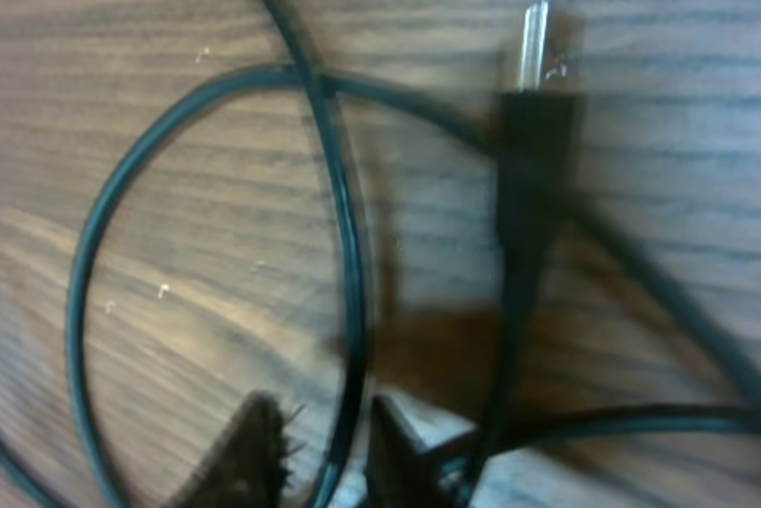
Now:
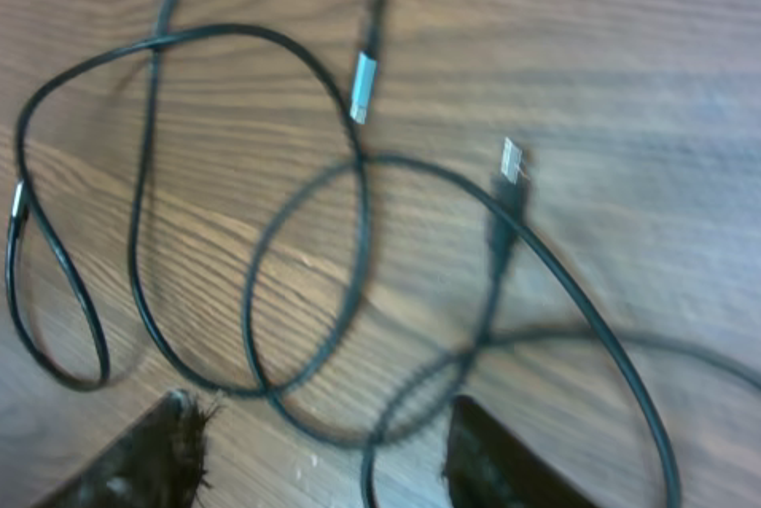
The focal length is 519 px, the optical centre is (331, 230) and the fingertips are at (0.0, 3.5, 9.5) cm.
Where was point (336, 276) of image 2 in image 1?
[216, 309]
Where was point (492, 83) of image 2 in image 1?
out of view
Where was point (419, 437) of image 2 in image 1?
out of view
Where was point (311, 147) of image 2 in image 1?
[146, 70]
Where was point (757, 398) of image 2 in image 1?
out of view
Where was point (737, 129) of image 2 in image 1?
out of view
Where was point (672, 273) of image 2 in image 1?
out of view
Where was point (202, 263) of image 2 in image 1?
[5, 295]
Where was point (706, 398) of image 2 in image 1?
out of view
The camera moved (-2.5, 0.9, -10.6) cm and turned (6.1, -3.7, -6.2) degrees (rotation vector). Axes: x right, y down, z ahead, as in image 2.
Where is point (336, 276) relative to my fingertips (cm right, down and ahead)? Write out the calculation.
Match in image 1: (216, 309)
Lens distortion: small
Without the rotation = (216, 309) rotated by (-6.1, 3.7, 6.2) degrees = (238, 354)
Disparity in x = 238 − 336 = -98 px
Pixels from centre = 238 − 331 = -93 px
Depth = (focal length × move right − pixels from centre × move ahead) ÷ disparity = (519 × (-2.5) − (-93) × (-10.6)) ÷ (-98) = (-1297.5 − 985.8) ÷ (-98) = -2283.3 ÷ (-98) = 23.3 cm
Right of the camera = (x − centre x) × depth ÷ focal length = (336 − 331) × 23.3 ÷ 519 = 0.2 cm
Down from the camera = (y − centre y) × depth ÷ focal length = (276 − 230) × 23.3 ÷ 519 = 2.1 cm
Offset = (right, down, depth) − fingertips = (0.2, 2.1, 23.3) − (0.0, 3.5, 9.5) = (0.2, -1.4, 13.8) cm
If I closed now, would that point be between the fingertips? no
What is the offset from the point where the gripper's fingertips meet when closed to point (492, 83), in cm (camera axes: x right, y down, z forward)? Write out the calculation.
Match in image 1: out of view, so can't triangulate
Depth ≈ 20.6 cm
Right of the camera = (x − centre x) × depth ÷ focal length = (492 − 331) × 20.6 ÷ 519 = 6.4 cm
Down from the camera = (y − centre y) × depth ÷ focal length = (83 − 230) × 20.6 ÷ 519 = -5.8 cm
Offset = (right, down, depth) − fingertips = (6.4, -5.8, 20.6) − (0.0, 3.5, 9.5) = (6.4, -9.3, 11.1) cm
If I closed now, would that point be between the fingertips? no
